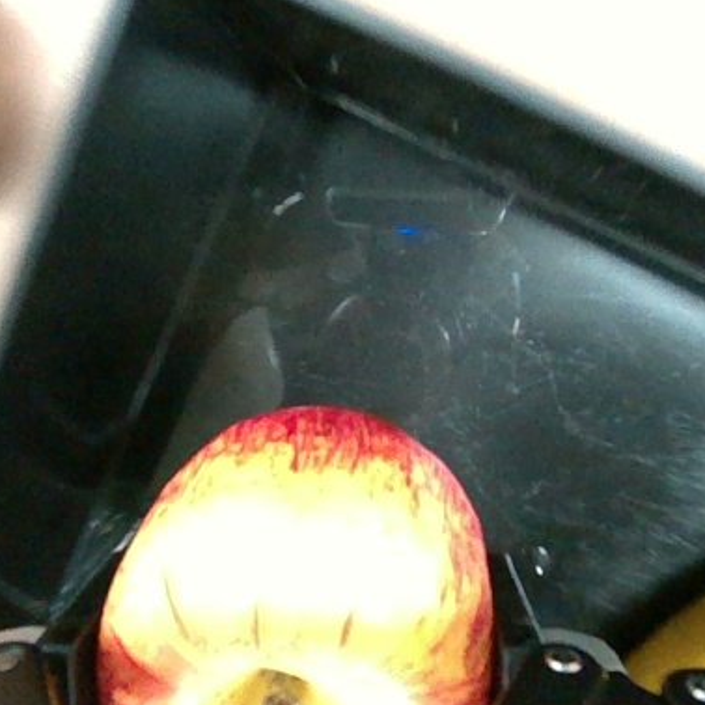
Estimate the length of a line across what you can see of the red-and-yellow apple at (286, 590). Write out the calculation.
True span: about 6.5 cm
Endpoints: (109, 590), (491, 590)
Span in the image = 491 - 109 = 382 px
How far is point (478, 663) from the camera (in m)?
0.12
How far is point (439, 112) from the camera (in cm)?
18.8
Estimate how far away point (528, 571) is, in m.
0.25
